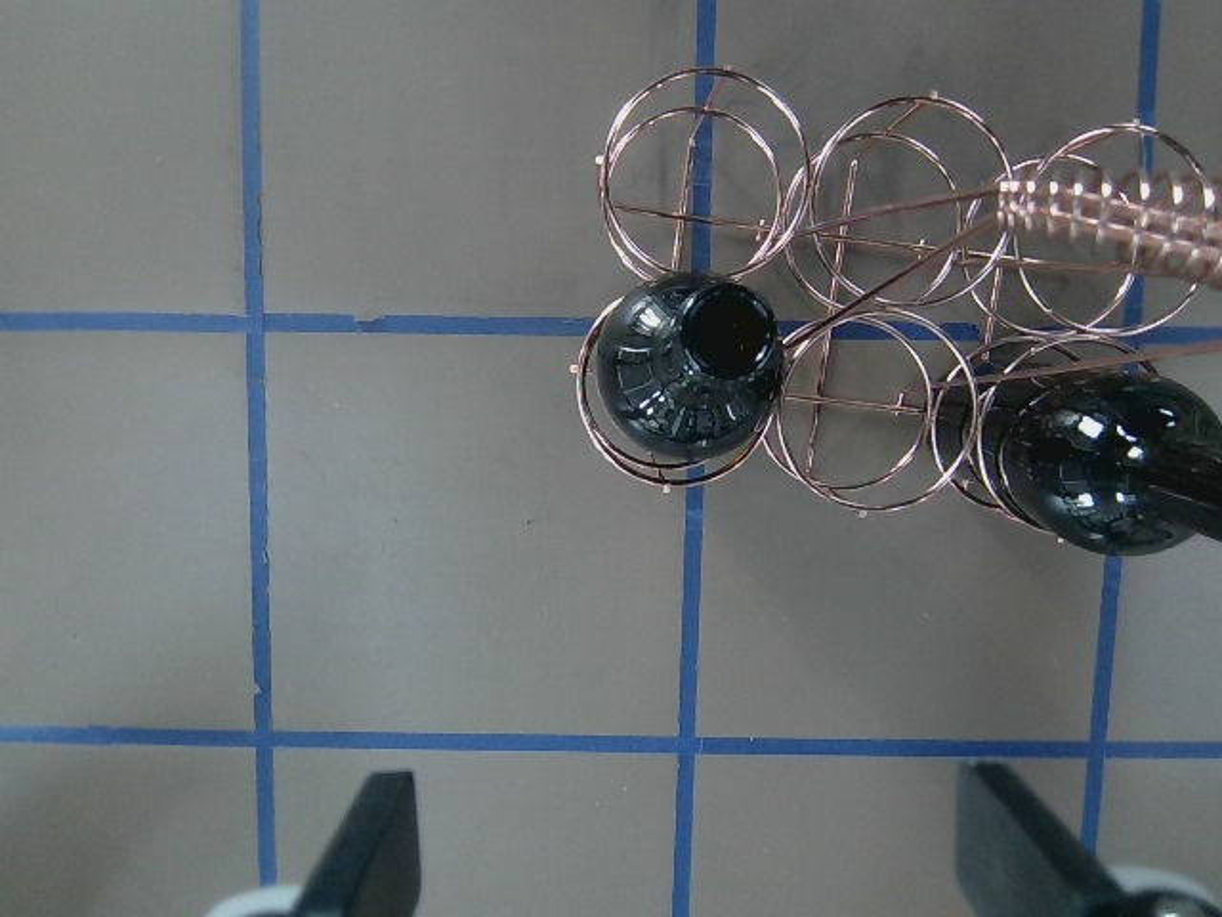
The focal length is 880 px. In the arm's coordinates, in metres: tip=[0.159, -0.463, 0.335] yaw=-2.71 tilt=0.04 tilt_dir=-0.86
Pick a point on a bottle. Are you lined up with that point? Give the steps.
Bottle: pixel (690, 358)
Where the gripper would land: (645, 528)
Error right in the image ≈ 0.008 m
Error up in the image ≈ 0.081 m
Image right, in the arm's axes = (cos(yaw), sin(yaw)) = (cos(-2.71), sin(-2.71)) = (-0.908, -0.418)
Image up, in the arm's axes = (-sin(yaw), cos(yaw)) = (0.418, -0.908)
Move = error right × image right + error up × image up = 0.008 × (-0.908, -0.418) + 0.081 × (0.418, -0.908) = (0.027, -0.077) m
New position = tip + move = (0.159, -0.463) + (0.027, -0.077) = (0.186, -0.540) m
Distance to move = √(0.027² + (-0.077)²) = 0.082 m
Lined up (within 0.02 m)? 0.082 ≥ 0.02, so no
